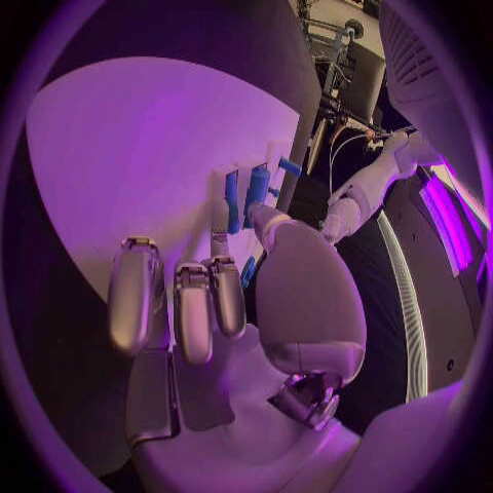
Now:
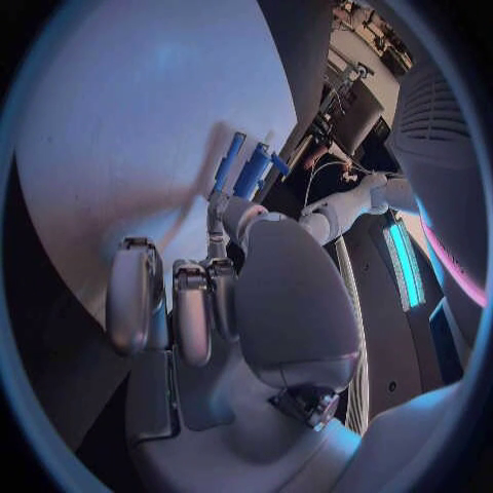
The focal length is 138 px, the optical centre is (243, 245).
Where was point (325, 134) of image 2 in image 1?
[335, 112]
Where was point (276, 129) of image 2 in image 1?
[275, 139]
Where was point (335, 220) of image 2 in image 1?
[363, 199]
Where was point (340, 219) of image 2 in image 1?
[369, 196]
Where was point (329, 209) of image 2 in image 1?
[355, 189]
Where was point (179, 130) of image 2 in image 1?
[180, 195]
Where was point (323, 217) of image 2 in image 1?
[349, 200]
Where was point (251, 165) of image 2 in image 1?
[252, 191]
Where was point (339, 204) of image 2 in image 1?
[365, 181]
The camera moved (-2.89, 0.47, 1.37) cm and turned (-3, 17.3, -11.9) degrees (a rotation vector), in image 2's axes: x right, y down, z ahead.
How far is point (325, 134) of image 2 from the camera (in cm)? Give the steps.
Match in image 1: (335, 112)
Lens distortion: too large to triangulate
Estimated depth ≈ 58.4 cm
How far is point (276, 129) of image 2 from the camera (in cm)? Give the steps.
Match in image 1: (275, 139)
Lens distortion: too large to triangulate
Estimated depth ≈ 18.3 cm
